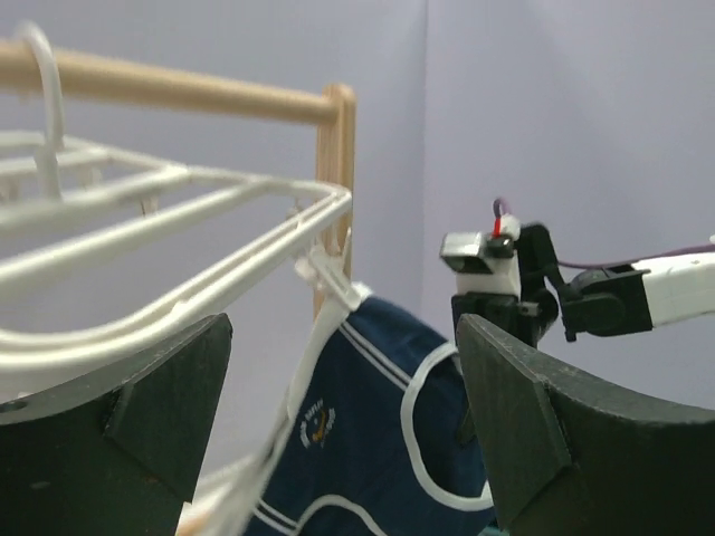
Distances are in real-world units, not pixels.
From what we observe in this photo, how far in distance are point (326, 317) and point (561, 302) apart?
0.818 feet

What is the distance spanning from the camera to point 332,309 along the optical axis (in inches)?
13.02

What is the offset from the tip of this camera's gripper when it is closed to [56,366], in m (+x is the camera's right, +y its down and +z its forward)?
(-0.104, 0.017, 0.007)

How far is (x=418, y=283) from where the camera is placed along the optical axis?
3.655ft

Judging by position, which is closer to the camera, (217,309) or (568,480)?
(568,480)

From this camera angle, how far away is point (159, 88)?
32.5 centimetres

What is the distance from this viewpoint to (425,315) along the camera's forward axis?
3.692 ft

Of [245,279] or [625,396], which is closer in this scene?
[625,396]

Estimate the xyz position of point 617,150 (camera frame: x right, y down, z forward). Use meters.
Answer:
(0.457, -0.221, 0.772)

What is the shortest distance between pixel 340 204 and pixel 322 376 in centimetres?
14.3

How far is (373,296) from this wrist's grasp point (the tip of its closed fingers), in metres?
0.197

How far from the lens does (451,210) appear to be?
40.29 inches

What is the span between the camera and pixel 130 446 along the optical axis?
0.086 meters

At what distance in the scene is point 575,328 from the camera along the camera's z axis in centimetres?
42.6

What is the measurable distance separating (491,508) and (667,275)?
0.856 ft

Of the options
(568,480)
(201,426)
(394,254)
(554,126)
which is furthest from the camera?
(394,254)

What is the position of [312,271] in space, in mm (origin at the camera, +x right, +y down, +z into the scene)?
(-36, -2, 326)

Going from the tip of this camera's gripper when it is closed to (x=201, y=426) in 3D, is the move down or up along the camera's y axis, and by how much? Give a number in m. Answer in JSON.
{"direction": "down", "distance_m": 0.027}

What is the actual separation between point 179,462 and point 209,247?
625mm

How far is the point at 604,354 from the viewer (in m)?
0.841

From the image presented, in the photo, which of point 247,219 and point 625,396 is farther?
point 247,219

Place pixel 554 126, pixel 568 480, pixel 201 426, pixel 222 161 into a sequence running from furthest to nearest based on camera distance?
pixel 554 126, pixel 222 161, pixel 201 426, pixel 568 480

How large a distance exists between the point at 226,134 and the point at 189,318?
551 mm

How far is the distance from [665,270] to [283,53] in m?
0.670

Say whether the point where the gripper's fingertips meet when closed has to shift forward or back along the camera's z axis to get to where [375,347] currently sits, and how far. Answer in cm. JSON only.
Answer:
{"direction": "forward", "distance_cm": 18.3}

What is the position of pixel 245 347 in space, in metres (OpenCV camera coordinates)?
(-0.204, 0.130, 0.771)

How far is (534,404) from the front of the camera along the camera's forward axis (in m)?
0.087
